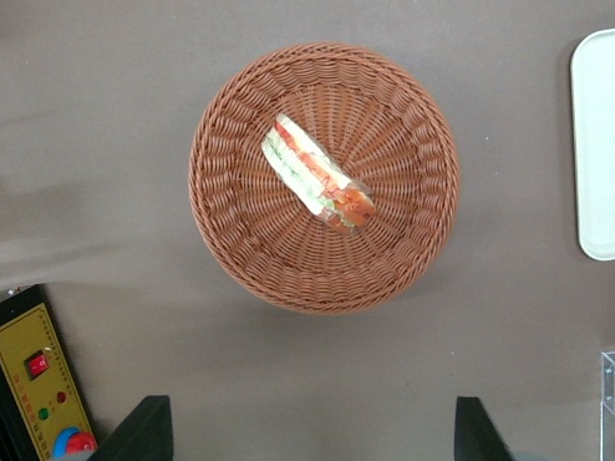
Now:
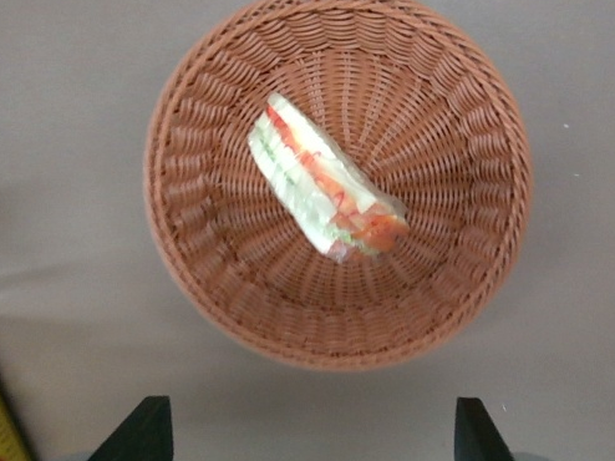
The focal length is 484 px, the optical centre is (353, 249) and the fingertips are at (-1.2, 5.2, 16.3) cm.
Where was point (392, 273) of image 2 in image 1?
[365, 244]
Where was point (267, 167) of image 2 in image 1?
[276, 164]
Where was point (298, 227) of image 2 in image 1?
[297, 206]
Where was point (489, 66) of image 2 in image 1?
[427, 96]
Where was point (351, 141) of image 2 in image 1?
[335, 148]
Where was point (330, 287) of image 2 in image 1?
[319, 255]
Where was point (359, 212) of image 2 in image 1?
[339, 188]
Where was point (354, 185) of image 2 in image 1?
[336, 173]
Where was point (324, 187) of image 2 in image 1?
[316, 174]
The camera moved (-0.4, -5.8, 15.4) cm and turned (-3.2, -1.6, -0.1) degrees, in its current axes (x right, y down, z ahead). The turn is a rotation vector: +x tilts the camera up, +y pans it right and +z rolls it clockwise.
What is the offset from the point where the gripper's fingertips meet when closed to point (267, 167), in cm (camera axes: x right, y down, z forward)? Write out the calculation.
Same point in image 1: (276, 164)
Lens distortion: small
Corrected for the turn = (276, 164) rotated by (3.2, 1.6, 0.1) degrees = (289, 136)
Parallax in y = 136 − 167 = -31 px
Pixels from centre = 136 − 249 = -113 px
Depth = (focal length × move down − pixels from centre × move ahead) ÷ parallax = (484 × (-5.8) − (-113) × 15.4) ÷ (-31) = (-2807.2 − (-1740.2)) ÷ (-31) = -1067 ÷ (-31) = 34.4 cm
Right of the camera = (x − centre x) × depth ÷ focal length = (267 − 353) × 34.4 ÷ 484 = -6.1 cm
Down from the camera = (y − centre y) × depth ÷ focal length = (167 − 249) × 34.4 ÷ 484 = -5.8 cm
Offset = (right, down, depth) − fingertips = (-6.1, -5.8, 34.4) − (-1.2, 5.2, 16.3) = (-4.9, -11.0, 18.1) cm
Between the fingers? no
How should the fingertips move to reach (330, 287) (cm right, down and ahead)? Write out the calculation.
Same point in image 1: (319, 255)
Lens distortion: small
Corrected for the turn = (319, 255) rotated by (3.2, 1.6, 0.1) degrees = (333, 228)
Parallax in y = 228 − 287 = -59 px
Pixels from centre = 228 − 249 = -21 px
Depth = (focal length × move down − pixels from centre × move ahead) ÷ parallax = (484 × (-5.8) − (-21) × 15.4) ÷ (-59) = (-2807.2 − (-323.4)) ÷ (-59) = -2483.8 ÷ (-59) = 42.1 cm
Right of the camera = (x − centre x) × depth ÷ focal length = (330 − 353) × 42.1 ÷ 484 = -2.0 cm
Down from the camera = (y − centre y) × depth ÷ focal length = (287 − 249) × 42.1 ÷ 484 = 3.3 cm
Offset = (right, down, depth) − fingertips = (-2.0, 3.3, 42.1) − (-1.2, 5.2, 16.3) = (-0.8, -1.9, 25.8) cm
Between the fingers? no
